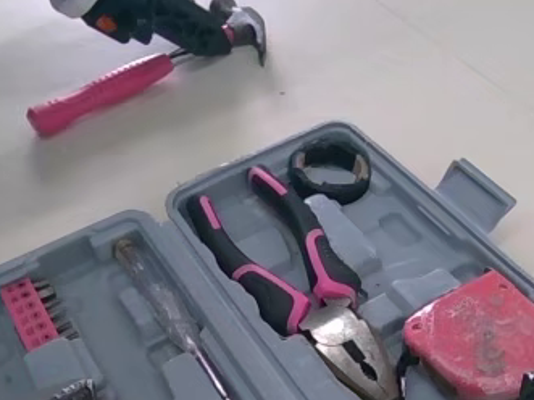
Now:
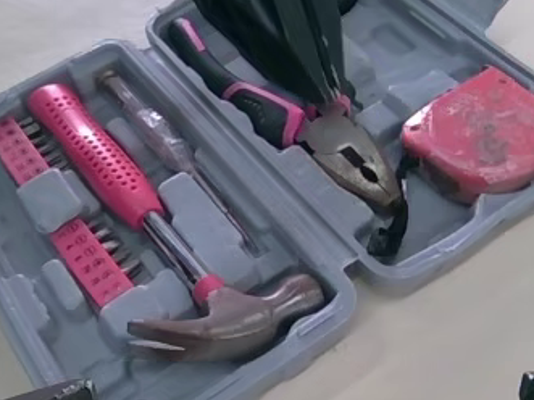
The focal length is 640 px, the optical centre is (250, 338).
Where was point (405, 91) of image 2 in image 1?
[409, 287]
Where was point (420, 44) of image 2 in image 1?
[426, 236]
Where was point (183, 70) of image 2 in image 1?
[196, 246]
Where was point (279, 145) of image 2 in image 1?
[283, 333]
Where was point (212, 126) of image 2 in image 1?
[219, 307]
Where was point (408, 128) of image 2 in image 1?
[410, 326]
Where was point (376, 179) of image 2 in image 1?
[375, 377]
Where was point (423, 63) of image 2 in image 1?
[428, 257]
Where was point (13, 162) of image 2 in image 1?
[24, 325]
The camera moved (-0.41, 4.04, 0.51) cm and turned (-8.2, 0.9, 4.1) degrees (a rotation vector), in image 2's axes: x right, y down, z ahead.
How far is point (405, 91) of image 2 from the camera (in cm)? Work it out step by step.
In image 1: (409, 287)
Lens distortion: small
Without the rotation = (409, 287) rotated by (8.2, -0.9, -4.1) degrees = (394, 182)
Disparity in y = 182 - 91 = 91 px
Pixels from centre = 182 - 338 = -156 px
Depth = (focal length * move down - pixels from centre * move ahead) / disparity = (640 * 4.04 - (-156) * 0.51) / 91 = (2585.6 - (-79.56)) / 91 = 2665.16 / 91 = 29.3 cm
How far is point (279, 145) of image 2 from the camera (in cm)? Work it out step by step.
In image 1: (283, 333)
Lens distortion: small
Without the rotation = (283, 333) rotated by (8.2, -0.9, -4.1) degrees = (269, 239)
Disparity in y = 239 - 145 = 94 px
Pixels from centre = 239 - 338 = -99 px
Depth = (focal length * move down - pixels from centre * move ahead) / disparity = (640 * 4.04 - (-99) * 0.51) / 94 = (2585.6 - (-50.49)) / 94 = 2636.09 / 94 = 28.0 cm
